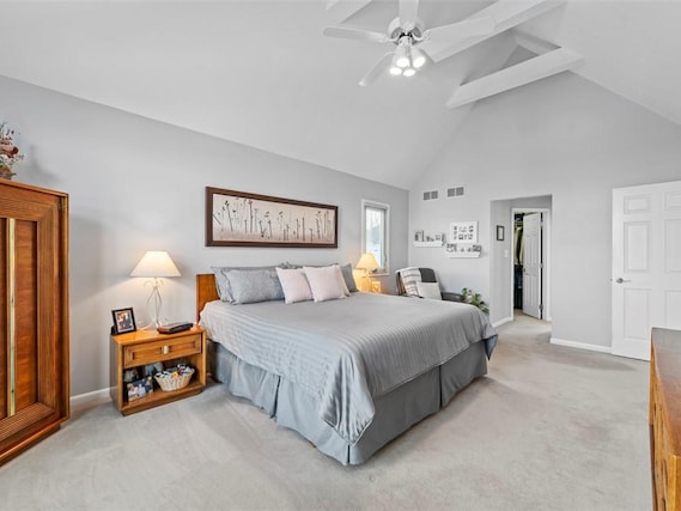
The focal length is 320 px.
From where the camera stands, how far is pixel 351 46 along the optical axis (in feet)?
10.1

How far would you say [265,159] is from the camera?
3849 millimetres

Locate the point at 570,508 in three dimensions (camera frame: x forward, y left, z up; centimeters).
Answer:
(149, -112, -122)

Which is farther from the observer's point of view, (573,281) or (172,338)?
(573,281)

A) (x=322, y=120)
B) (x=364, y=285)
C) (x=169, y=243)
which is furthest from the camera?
(x=364, y=285)

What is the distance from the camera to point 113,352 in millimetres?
2611

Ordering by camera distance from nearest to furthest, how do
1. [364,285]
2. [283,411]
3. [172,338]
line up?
[283,411], [172,338], [364,285]

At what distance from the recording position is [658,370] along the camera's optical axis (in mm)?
1221

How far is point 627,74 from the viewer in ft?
9.73

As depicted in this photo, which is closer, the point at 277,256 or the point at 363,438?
the point at 363,438

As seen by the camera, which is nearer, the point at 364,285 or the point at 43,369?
the point at 43,369

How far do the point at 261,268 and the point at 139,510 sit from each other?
87.2 inches

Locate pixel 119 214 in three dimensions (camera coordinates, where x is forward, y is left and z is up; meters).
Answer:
(2.84, 1.90, 0.35)

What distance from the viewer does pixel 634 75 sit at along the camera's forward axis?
2918 millimetres

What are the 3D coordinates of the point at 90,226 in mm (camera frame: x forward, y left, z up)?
(2702, 2035, 236)

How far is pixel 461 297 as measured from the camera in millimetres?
4953

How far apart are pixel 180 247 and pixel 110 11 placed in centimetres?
185

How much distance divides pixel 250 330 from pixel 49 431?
4.45 feet

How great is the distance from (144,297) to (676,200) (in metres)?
5.51

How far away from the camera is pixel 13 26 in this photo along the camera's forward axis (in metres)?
2.16

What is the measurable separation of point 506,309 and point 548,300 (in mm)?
856

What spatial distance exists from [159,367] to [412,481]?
227cm

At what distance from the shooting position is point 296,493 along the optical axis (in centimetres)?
164
